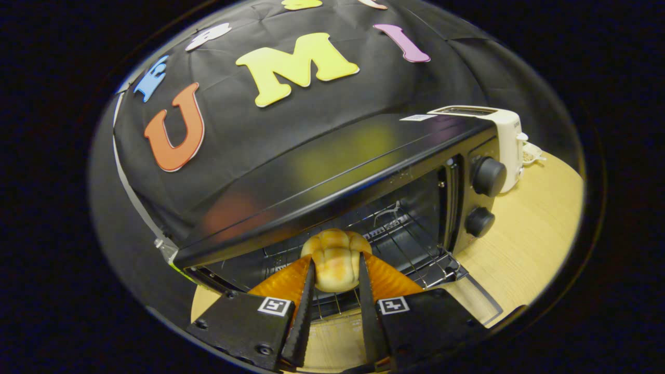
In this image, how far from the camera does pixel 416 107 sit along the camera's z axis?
0.472 metres

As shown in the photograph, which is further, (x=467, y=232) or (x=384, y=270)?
(x=467, y=232)

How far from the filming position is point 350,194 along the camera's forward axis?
8.0 centimetres

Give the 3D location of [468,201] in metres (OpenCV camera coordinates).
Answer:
(0.117, 0.012, 0.113)

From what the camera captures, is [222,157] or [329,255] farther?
[222,157]

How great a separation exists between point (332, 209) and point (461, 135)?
0.330 feet

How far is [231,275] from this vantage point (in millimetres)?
140

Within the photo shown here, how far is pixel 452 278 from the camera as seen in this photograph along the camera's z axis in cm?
13.7

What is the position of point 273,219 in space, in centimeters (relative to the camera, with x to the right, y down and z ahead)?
(-3.3, 1.8, 8.1)

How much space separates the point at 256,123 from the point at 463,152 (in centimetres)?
47.7

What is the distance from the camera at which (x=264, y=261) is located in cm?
23.1

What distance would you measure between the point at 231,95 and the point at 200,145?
20.3 cm

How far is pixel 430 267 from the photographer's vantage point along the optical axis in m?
0.163

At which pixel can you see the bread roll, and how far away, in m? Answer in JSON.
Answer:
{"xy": [335, 259], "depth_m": 0.119}

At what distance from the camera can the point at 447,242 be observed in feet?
0.489

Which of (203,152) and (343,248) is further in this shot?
(203,152)

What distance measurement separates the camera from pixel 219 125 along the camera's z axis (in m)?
0.367
